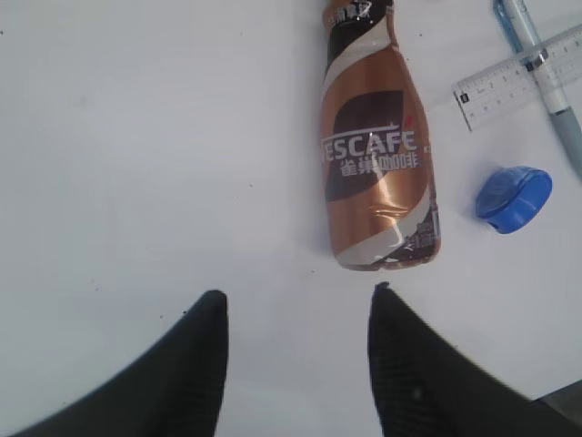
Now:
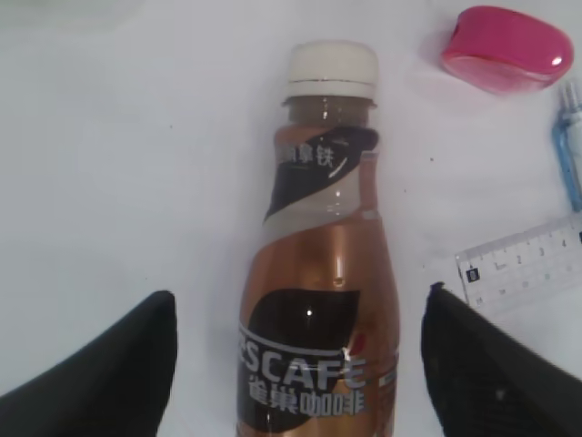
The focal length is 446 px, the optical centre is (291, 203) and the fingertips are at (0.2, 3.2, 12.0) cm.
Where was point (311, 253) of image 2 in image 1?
[368, 71]
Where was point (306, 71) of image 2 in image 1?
out of view
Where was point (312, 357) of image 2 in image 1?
[382, 132]
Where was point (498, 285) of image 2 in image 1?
[482, 103]
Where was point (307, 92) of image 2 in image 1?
out of view
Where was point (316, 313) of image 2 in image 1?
[380, 104]
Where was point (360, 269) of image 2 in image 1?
[399, 78]
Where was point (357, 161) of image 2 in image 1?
[384, 13]
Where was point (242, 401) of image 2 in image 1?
[330, 188]
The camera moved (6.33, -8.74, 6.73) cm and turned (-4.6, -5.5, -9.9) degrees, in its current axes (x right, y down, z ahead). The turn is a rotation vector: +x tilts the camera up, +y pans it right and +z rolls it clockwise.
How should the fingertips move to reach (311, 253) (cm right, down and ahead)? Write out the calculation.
Match in image 1: (368, 71)
Lens distortion: small
Without the rotation = (368, 71) rotated by (4.6, 5.5, 9.9) degrees = (442, 47)
Disparity in y = 47 - 253 = -206 px
Pixels from centre = 47 - 203 = -156 px
Depth = (focal length · move down - pixels from centre · move ahead) / disparity = (446 · (-8.74) - (-156) · 6.73) / (-206) = (-3898.04 - (-1049.88)) / (-206) = -2848.16 / (-206) = 13.8 cm
Right of the camera = (x - centre x) · depth / focal length = (311 - 291) · 13.8 / 446 = 0.6 cm
Down from the camera = (y - centre y) · depth / focal length = (253 - 203) · 13.8 / 446 = 1.5 cm
Offset = (right, down, depth) - fingertips = (0.6, 1.5, 13.8) - (0.2, 3.2, 12.0) = (0.4, -1.7, 1.8) cm
Between the fingers? no
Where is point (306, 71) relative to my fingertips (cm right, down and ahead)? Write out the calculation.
Match in image 1: out of view, so can't triangulate
Estimated depth ≈ 14.3 cm
Right of the camera = (x - centre x) · depth / focal length = (306 - 291) · 14.3 / 446 = 0.5 cm
Down from the camera = (y - centre y) · depth / focal length = (71 - 203) · 14.3 / 446 = -4.2 cm
Offset = (right, down, depth) - fingertips = (0.5, -4.2, 14.3) - (0.2, 3.2, 12.0) = (0.3, -7.4, 2.3) cm
Between the fingers? no
